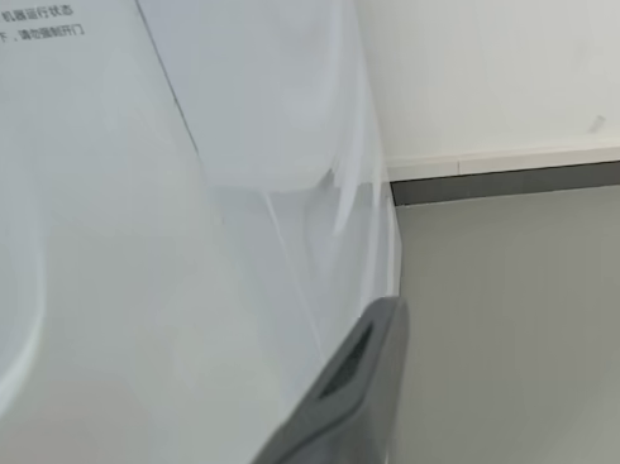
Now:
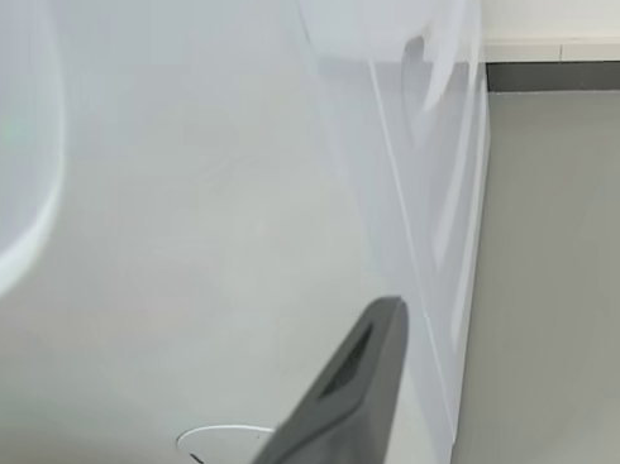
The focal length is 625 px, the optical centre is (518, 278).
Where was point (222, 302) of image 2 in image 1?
[167, 421]
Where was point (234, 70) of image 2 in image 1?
[174, 249]
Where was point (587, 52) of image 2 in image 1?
[481, 166]
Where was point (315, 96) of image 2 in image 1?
[234, 261]
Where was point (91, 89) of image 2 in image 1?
[65, 271]
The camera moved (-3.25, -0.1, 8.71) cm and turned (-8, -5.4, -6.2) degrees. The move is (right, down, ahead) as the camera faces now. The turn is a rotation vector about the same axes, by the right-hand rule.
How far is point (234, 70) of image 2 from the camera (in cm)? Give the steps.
Match in image 1: (174, 249)
Lens distortion: small
Without the rotation = (174, 249) rotated by (8, 5.4, 6.2) degrees = (251, 131)
Shift in y = 131 - 70 = 61 px
Pixels from centre = 131 - 278 = -147 px
Depth = (focal length × move down - pixels from centre × move ahead) / shift = (625 × (-0.1) - (-147) × 8.71) / 61 = (-62.5 - (-1280.37)) / 61 = 1217.87 / 61 = 20.0 cm
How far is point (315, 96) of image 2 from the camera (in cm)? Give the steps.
Match in image 1: (234, 261)
Lens distortion: small
Without the rotation = (234, 261) rotated by (8, 5.4, 6.2) degrees = (306, 148)
Shift in y = 148 - 96 = 52 px
Pixels from centre = 148 - 278 = -130 px
Depth = (focal length × move down - pixels from centre × move ahead) / shift = (625 × (-0.1) - (-130) × 8.71) / 52 = (-62.5 - (-1132.3)) / 52 = 1069.8 / 52 = 20.6 cm
